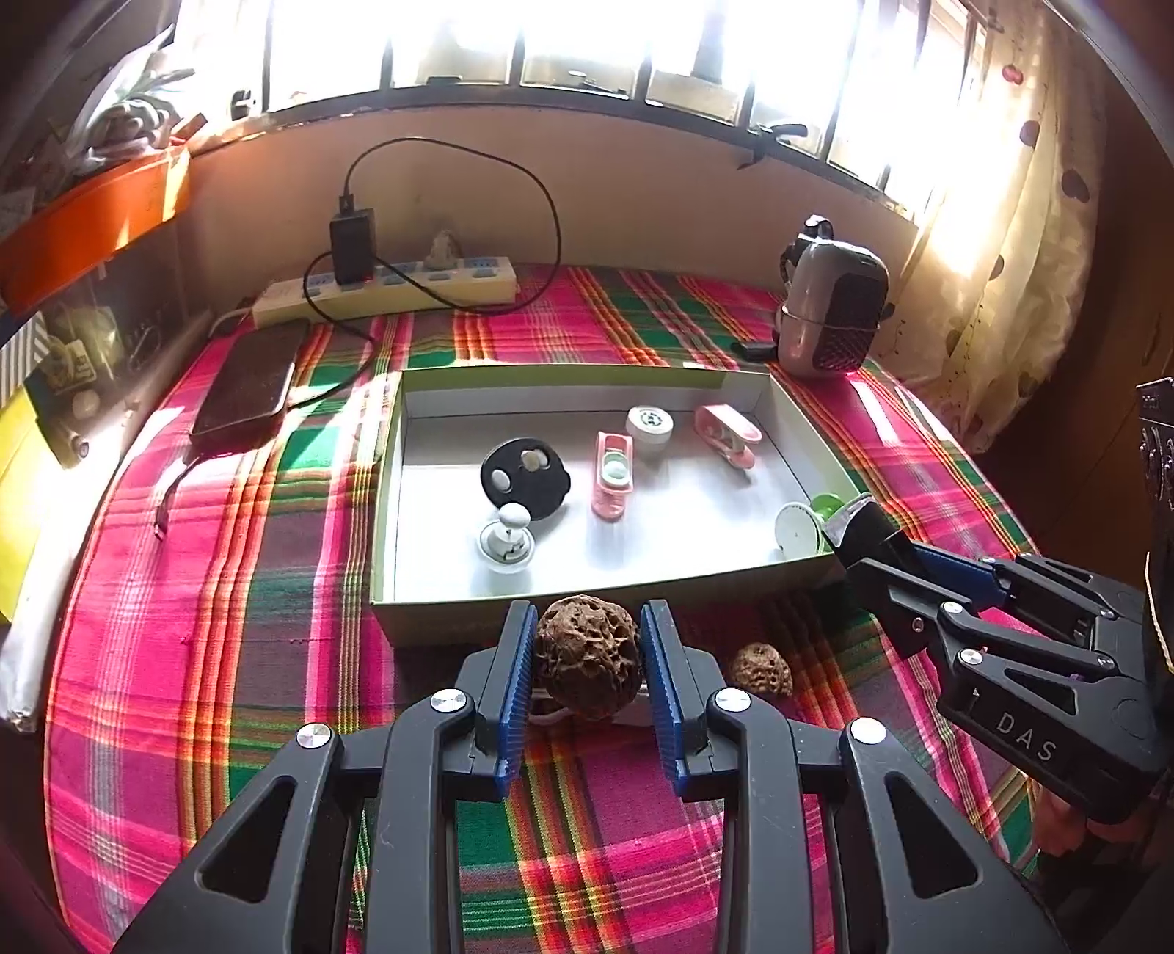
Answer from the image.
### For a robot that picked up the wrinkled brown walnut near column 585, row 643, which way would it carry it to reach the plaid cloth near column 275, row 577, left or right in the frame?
left

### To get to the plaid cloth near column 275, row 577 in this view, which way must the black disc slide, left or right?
left

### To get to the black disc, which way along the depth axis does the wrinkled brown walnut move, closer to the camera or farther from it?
farther

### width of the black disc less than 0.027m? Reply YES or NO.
NO

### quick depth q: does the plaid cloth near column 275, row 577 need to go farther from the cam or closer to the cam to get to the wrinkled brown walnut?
closer

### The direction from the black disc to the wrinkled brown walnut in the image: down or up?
down

